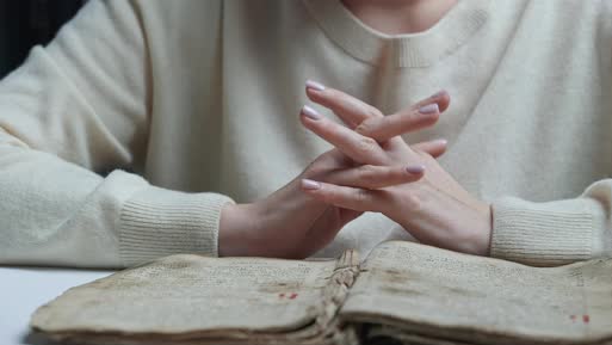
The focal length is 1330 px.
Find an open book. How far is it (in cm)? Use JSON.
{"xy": [360, 308], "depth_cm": 70.8}
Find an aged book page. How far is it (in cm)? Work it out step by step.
Position in the image: (210, 306)
Edge pixels: (34, 315), (344, 299)
Size in the image = sqrt((344 - 34)^2 + (315 - 299)^2) = 310 px
Physical size ≈ 17.3 cm
Distance from the camera = focal length * physical size / size in the image = 1330 * 17.3 / 310 = 74.2 cm
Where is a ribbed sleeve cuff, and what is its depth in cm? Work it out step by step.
Position in the image: (168, 225)
Edge pixels: (119, 234), (232, 201)
Size in the image = sqrt((232 - 119)^2 + (234 - 201)^2) = 118 px
Physical size ≈ 8.2 cm
Distance from the camera = focal length * physical size / size in the image = 1330 * 8.2 / 118 = 92.4 cm
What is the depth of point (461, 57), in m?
1.086
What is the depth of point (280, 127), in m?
1.108
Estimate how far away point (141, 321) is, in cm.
72.1
